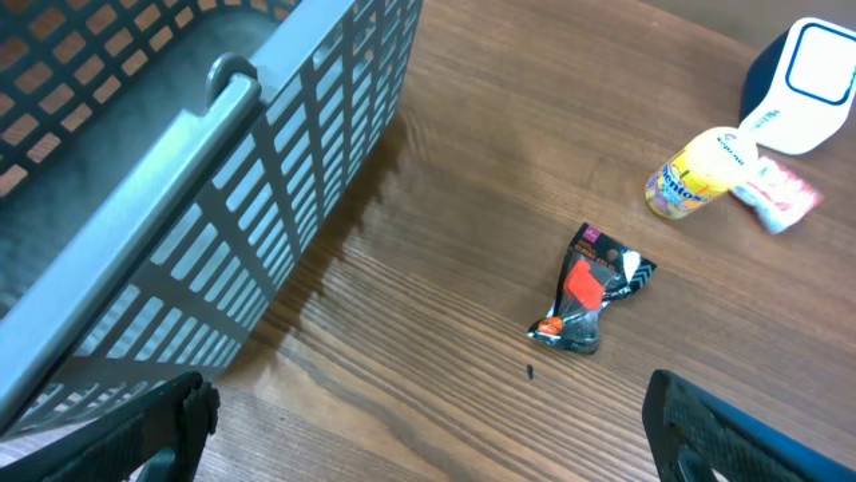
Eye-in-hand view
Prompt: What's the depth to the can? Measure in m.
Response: About 0.391m.

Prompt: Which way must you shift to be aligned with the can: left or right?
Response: Right.

